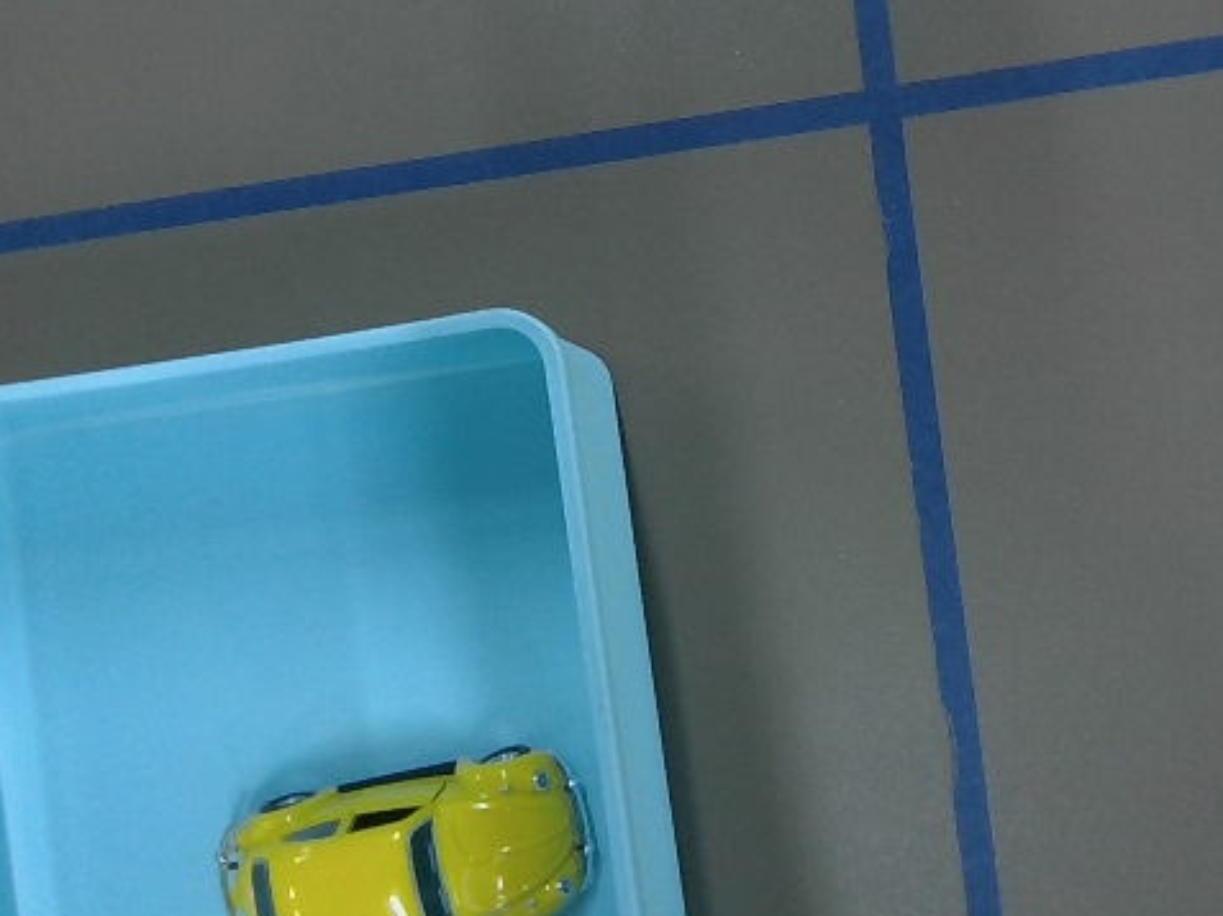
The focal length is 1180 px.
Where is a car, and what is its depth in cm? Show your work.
Position in the image: (385, 863)
Opposite edges: (227, 897), (588, 819)
Size in pixels = √((588 - 227)² + (897 - 819)²) = 369 px
Actual size ≈ 11.4 cm
Distance from the camera = focal length · actual size / size in pixels = 1180 · 11.4 / 369 = 36.5 cm
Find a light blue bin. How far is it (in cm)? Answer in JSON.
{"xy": [188, 588], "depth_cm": 39.3}
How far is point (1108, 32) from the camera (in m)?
0.36
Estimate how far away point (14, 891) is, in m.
0.40
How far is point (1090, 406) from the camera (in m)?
0.36
